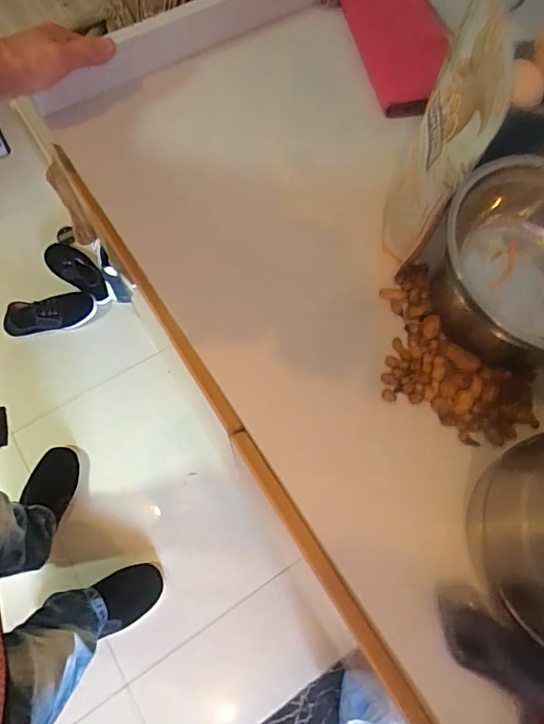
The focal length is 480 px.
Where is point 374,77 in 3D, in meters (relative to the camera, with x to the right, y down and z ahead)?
(0.135, -0.375, 0.623)

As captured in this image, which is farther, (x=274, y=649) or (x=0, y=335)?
(x=0, y=335)

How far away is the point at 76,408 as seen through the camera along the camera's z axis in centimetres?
121.5

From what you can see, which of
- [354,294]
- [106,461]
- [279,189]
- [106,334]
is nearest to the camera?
[354,294]

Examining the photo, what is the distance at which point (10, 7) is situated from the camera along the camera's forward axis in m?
1.099

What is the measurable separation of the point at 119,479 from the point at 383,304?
3.110ft

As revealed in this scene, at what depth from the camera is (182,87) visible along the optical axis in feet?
1.524

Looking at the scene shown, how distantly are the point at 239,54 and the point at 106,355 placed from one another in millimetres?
952

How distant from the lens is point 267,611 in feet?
3.457

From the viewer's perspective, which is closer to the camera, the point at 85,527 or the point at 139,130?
the point at 139,130

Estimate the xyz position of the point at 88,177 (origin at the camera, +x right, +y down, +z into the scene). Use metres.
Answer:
(-0.182, -0.184, 0.475)

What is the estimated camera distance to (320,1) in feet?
1.690

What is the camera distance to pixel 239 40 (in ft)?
1.581

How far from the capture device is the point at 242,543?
1.103 metres

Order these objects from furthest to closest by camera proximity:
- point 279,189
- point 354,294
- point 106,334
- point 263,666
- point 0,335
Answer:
point 0,335 > point 106,334 > point 263,666 > point 279,189 > point 354,294

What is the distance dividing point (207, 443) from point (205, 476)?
0.250 ft

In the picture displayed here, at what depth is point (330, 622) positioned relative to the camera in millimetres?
1044

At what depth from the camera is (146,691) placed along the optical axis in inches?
39.04

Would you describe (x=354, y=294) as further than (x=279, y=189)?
No

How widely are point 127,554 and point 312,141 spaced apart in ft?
3.134

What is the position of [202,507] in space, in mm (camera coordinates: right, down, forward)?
(-161, 337, 1141)

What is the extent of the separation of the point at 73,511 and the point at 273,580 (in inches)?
18.20

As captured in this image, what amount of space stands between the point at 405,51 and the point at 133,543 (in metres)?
1.046
